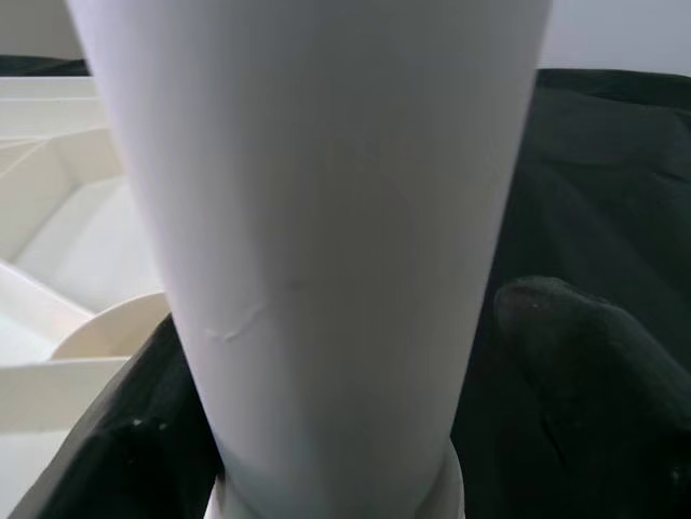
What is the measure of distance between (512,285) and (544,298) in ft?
0.042

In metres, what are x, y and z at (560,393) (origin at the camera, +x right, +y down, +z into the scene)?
(0.035, 0.023, 0.072)

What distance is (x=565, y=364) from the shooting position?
72 millimetres

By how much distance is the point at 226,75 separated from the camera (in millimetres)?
38

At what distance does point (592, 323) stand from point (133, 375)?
70 millimetres

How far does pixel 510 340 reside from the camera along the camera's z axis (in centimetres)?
8.7

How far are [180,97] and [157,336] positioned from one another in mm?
41

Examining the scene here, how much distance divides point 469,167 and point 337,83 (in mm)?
16

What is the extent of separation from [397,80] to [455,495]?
6.4 cm

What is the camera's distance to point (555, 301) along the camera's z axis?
0.078m

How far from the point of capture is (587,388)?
0.068m

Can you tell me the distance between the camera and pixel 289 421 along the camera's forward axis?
0.056m

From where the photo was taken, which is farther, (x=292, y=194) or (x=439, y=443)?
(x=439, y=443)

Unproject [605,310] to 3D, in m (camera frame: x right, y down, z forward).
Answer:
(0.043, 0.009, 0.072)

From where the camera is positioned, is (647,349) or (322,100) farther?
(647,349)

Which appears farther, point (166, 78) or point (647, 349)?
point (647, 349)

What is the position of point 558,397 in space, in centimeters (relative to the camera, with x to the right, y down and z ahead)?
(3.5, 2.3, 7.2)

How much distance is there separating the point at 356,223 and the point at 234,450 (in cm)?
3.9

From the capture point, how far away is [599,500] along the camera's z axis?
64 millimetres

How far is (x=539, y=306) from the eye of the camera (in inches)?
3.17

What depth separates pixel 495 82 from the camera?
1.67 inches
